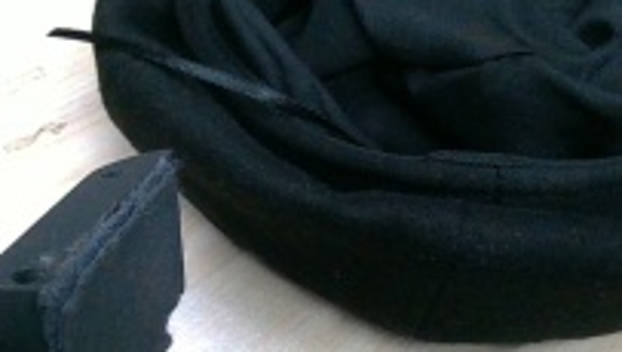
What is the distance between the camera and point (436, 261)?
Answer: Approx. 145 mm
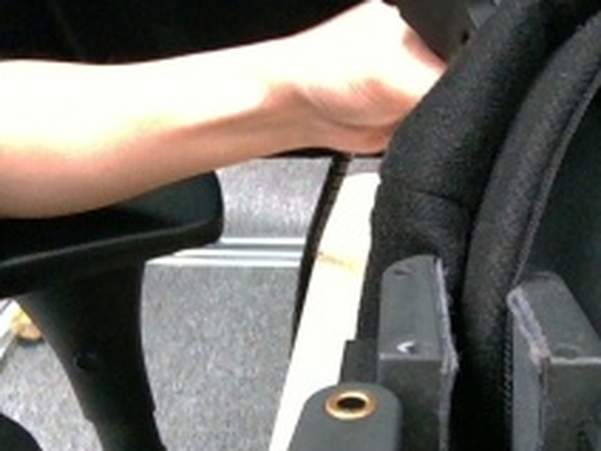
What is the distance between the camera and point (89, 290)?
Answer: Approx. 457 mm
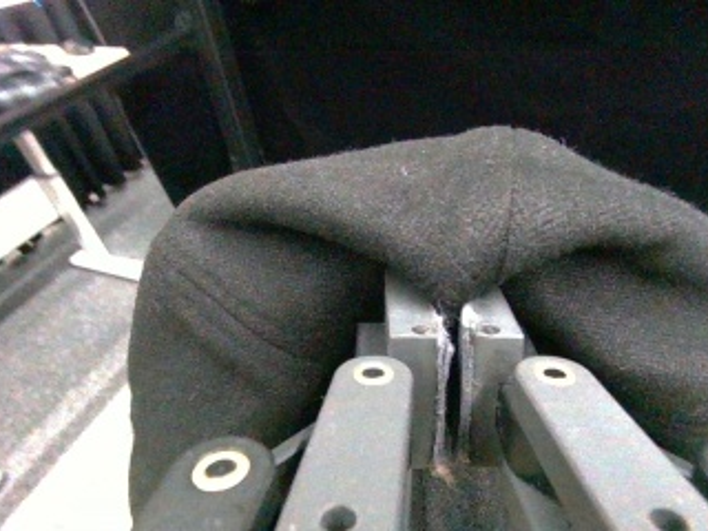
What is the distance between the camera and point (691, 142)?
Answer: Approx. 1064 mm
